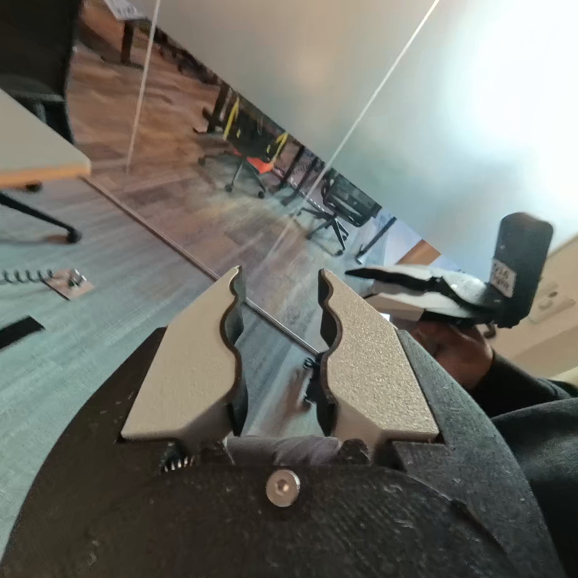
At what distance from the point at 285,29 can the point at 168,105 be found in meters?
2.701

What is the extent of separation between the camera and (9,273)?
114.7 centimetres

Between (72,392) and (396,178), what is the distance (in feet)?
4.955

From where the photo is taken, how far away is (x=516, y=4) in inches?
33.89

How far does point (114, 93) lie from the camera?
105.82 inches

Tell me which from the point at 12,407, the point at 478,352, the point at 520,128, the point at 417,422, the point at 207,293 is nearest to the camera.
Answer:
the point at 417,422

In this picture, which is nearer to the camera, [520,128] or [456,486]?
[456,486]

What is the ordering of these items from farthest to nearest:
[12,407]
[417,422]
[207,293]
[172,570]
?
1. [12,407]
2. [207,293]
3. [417,422]
4. [172,570]

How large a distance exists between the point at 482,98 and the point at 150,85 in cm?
363.2

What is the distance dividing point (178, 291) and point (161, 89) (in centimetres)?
313.1

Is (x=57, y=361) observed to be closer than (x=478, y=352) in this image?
No

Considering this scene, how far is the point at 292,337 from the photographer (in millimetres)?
1775

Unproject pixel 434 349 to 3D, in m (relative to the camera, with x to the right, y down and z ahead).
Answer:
(0.174, 0.073, 0.328)

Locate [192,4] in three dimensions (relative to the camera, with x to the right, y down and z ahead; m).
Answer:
(-0.383, -1.114, 1.136)

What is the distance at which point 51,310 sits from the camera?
114.0 cm

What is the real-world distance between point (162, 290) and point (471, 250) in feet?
4.965

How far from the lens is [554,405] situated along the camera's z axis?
0.885 ft

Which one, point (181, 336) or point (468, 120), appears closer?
point (181, 336)

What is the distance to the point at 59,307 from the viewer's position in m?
1.161

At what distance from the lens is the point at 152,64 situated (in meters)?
3.765

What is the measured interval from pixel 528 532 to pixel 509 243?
30.2 cm

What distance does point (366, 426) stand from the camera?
0.064 m

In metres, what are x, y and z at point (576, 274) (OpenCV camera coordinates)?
(0.979, -0.046, 0.952)
